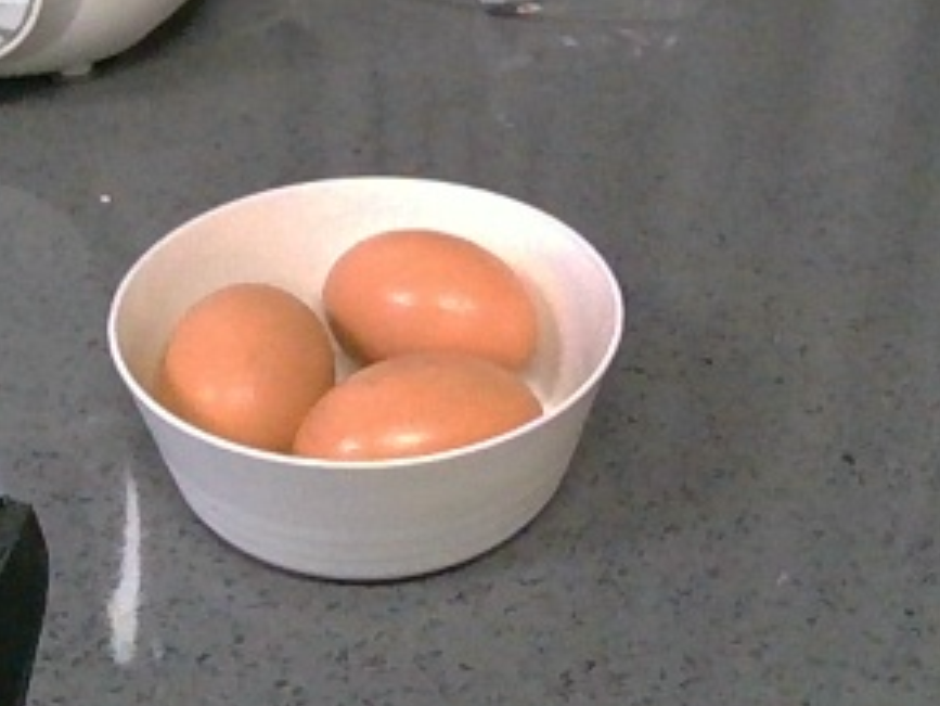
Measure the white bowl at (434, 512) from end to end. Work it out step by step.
Physical size ~ 11.0 cm
Opposite edges: (125, 377), (600, 377)
Size in pixels = 600 - 125 = 475 px
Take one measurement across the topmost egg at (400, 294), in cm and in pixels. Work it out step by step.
Physical size ~ 5.5 cm
Opposite edges: (323, 290), (531, 303)
Size in pixels = sqrt((531 - 323)**2 + (303 - 290)**2) = 208 px
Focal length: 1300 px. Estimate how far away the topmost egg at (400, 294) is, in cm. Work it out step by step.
Distance = focal length * physical size / size in pixels = 1300 * 5.5 / 208 = 34.4 cm
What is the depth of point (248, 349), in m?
0.299
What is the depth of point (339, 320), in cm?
33.6
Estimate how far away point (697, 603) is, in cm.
28.4
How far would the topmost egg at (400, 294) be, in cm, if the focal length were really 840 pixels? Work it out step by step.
Distance = focal length * physical size / size in pixels = 840 * 5.5 / 208 = 22.2 cm
